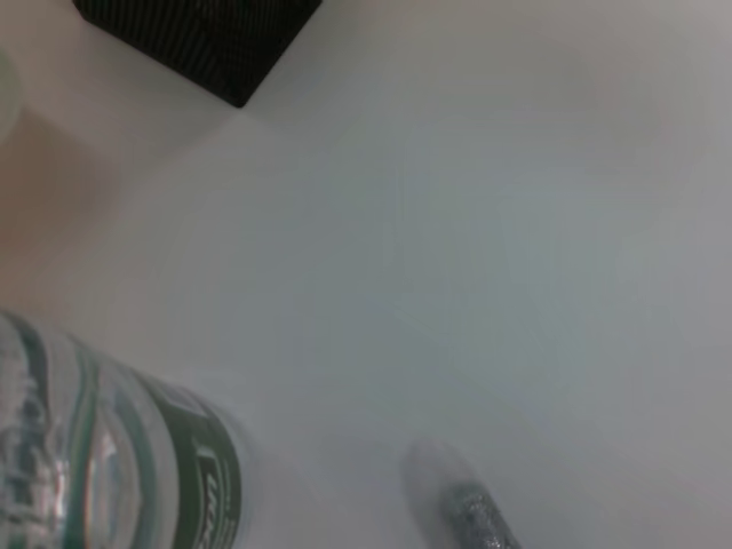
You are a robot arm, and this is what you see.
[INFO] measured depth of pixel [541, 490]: 19.4 centimeters
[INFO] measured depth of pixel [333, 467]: 19.9 centimeters
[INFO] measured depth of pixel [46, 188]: 23.0 centimeters
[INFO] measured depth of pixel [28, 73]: 24.3 centimeters
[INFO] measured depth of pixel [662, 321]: 20.5 centimeters
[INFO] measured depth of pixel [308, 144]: 22.9 centimeters
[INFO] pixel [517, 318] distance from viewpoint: 20.8 centimeters
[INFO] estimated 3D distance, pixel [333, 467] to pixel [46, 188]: 13.0 centimeters
